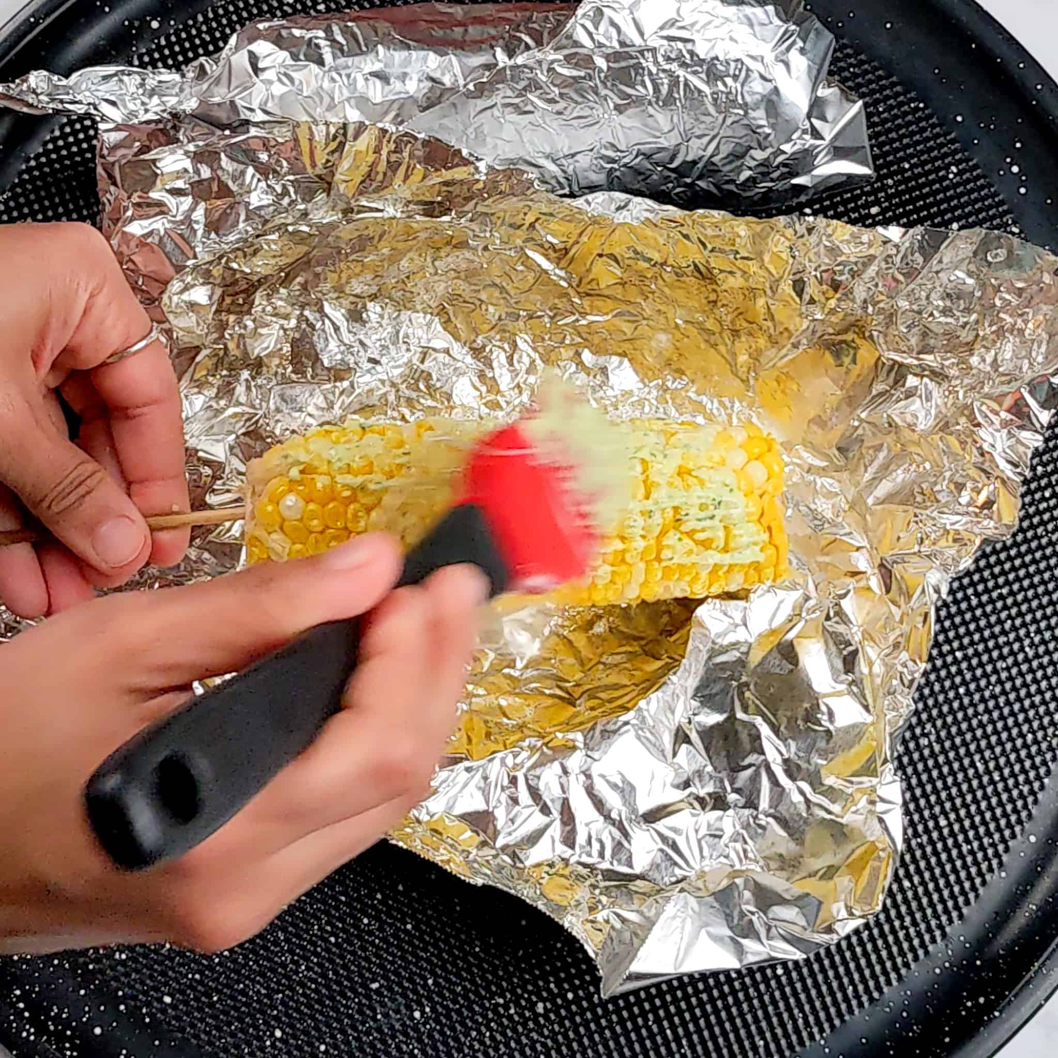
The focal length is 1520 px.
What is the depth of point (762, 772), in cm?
45.7
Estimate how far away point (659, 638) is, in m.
0.48
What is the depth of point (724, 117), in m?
0.48
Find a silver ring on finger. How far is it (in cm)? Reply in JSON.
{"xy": [138, 346], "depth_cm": 44.1}
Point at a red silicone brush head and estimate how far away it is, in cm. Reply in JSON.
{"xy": [550, 488], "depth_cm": 38.5}
